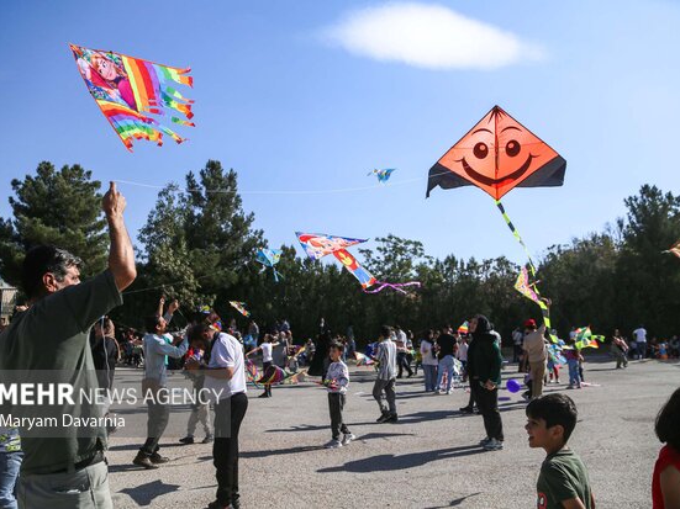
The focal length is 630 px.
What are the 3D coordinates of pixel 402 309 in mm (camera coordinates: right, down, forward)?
(3851, 3399, 38410)

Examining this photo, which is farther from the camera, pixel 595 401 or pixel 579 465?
pixel 595 401

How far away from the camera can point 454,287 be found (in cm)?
3819

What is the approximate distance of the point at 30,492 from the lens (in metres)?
2.64

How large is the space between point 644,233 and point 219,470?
121 ft

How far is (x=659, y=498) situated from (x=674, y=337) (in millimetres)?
34018

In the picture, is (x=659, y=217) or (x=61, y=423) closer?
(x=61, y=423)

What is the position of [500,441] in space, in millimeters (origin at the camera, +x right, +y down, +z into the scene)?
(2150, 2514, 8416)

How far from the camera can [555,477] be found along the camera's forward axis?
2.88m

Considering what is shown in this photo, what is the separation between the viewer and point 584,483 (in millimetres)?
2972

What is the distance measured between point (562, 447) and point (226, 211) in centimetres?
4385

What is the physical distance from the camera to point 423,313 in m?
38.0

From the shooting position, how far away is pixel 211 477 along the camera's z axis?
277 inches

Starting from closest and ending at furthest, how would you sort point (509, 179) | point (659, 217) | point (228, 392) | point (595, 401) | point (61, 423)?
point (61, 423) → point (228, 392) → point (509, 179) → point (595, 401) → point (659, 217)

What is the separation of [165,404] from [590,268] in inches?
1357

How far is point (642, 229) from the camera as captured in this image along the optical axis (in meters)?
37.4

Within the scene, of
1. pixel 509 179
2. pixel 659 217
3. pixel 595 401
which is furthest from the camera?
pixel 659 217

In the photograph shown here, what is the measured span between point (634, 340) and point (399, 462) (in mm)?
28933

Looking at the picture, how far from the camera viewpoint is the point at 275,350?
22794 millimetres

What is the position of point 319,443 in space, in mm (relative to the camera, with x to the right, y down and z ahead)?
(-301, 2714, 9023)

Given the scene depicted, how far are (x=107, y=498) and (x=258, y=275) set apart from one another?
39.4m

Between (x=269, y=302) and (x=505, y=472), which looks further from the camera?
(x=269, y=302)

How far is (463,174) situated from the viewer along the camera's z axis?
32.2 ft
